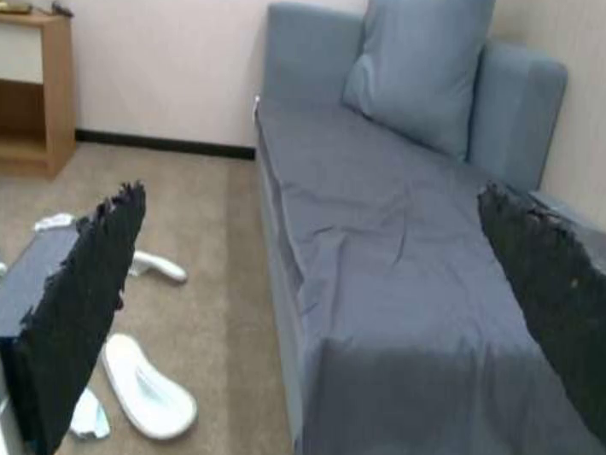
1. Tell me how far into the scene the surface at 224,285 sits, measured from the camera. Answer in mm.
1180 mm
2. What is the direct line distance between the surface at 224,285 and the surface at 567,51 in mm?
1057 mm
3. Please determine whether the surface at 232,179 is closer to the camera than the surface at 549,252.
no
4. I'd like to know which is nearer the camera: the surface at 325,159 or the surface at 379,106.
the surface at 325,159
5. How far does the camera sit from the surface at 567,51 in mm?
1133 mm
